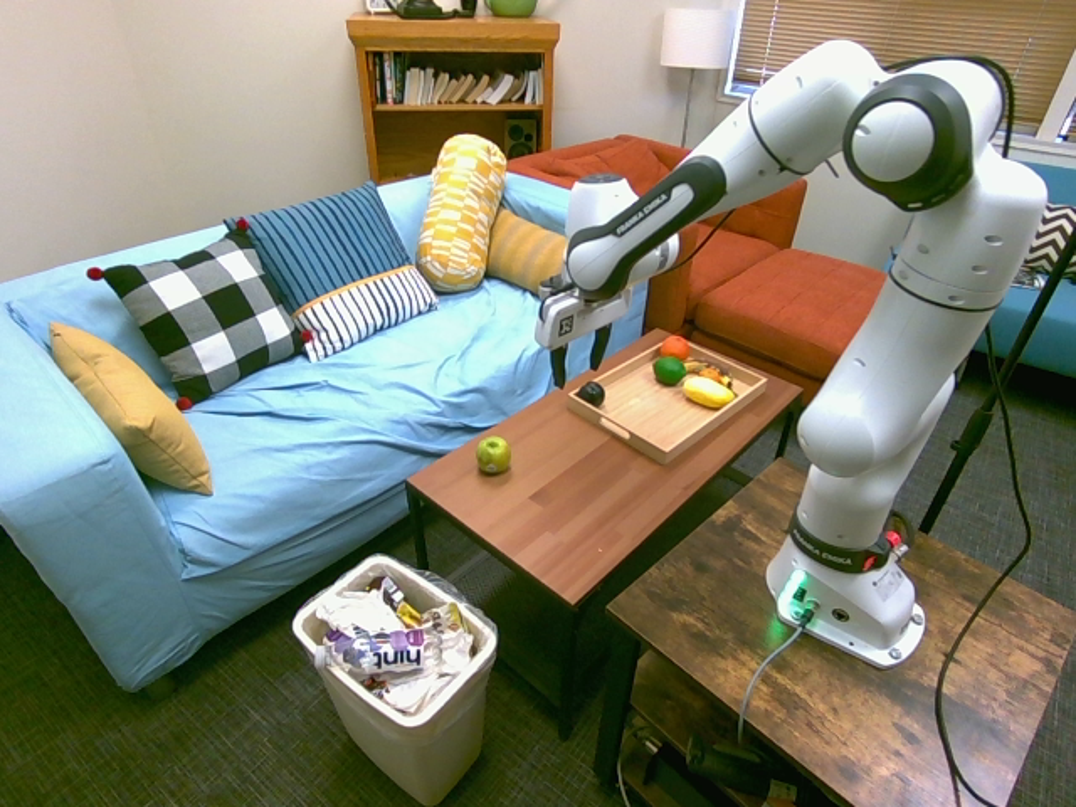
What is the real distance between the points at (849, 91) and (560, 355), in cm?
56.0
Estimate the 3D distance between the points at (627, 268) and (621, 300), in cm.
26.4
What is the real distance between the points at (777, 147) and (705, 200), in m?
0.093
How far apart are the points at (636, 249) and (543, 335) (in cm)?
24.7
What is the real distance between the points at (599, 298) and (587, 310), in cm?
16.1
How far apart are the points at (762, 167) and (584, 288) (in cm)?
27.0
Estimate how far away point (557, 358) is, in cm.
111.3
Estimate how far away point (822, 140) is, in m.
0.714
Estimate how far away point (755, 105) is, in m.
0.737
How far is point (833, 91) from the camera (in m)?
0.677
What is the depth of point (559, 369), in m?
1.126
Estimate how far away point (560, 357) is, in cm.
110.3
